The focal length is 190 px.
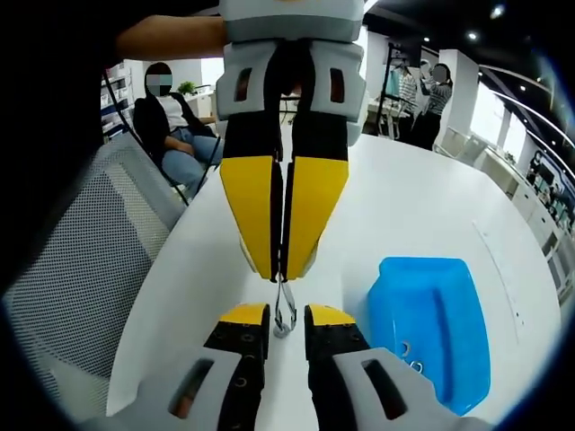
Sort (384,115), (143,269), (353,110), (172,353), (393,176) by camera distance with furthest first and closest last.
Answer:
(384,115) > (393,176) > (143,269) > (172,353) > (353,110)

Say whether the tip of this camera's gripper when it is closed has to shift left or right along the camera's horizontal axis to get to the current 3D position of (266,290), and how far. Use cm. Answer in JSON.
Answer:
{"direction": "left", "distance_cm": 2.7}

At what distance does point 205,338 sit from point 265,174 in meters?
0.162

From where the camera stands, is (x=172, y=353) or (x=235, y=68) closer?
(x=235, y=68)

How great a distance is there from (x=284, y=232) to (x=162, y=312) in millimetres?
181

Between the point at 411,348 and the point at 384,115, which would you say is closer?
the point at 411,348

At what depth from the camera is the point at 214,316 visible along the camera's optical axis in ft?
0.518

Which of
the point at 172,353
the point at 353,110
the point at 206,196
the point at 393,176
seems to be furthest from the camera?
the point at 393,176

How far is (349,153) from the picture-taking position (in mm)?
449

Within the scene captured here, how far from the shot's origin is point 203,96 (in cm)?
255.3

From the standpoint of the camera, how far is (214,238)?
232mm

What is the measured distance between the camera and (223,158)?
6.9 centimetres

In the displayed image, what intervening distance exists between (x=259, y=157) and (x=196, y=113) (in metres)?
3.362

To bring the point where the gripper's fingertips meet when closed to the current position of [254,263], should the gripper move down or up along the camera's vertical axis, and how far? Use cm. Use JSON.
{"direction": "up", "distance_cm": 4.5}

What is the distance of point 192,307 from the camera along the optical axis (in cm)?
16.2

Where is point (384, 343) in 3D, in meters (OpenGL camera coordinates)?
(0.077, -0.101, -0.115)

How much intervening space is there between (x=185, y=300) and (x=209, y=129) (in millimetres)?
1312

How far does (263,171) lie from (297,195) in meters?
0.015

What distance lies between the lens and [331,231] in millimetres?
249

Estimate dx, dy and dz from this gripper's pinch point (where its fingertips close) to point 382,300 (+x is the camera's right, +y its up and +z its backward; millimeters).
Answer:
(77, -9, -14)

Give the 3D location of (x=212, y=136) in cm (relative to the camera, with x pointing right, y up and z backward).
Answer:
(-53.9, 58.9, -117.1)

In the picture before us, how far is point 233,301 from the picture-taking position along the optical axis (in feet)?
0.565

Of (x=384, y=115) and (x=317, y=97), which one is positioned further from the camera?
(x=384, y=115)

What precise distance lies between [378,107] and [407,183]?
1574 millimetres

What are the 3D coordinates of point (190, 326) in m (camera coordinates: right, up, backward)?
(-0.097, -0.105, -0.146)

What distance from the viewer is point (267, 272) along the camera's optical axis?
0.071m

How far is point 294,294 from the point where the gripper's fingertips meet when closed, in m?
0.058
